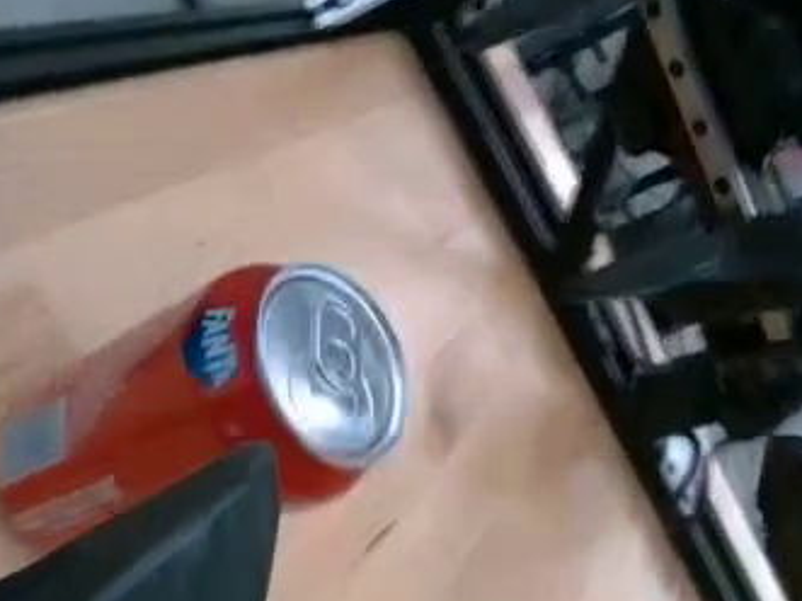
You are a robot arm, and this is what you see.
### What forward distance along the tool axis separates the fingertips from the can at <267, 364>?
7.0 cm.

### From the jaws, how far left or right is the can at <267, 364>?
4.9 cm to the left.

